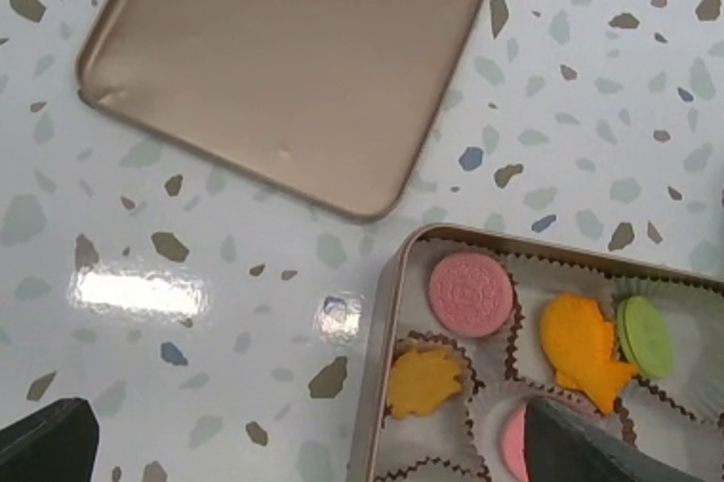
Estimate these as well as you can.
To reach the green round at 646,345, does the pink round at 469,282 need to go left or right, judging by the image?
Right.
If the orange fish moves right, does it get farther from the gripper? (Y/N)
Y.
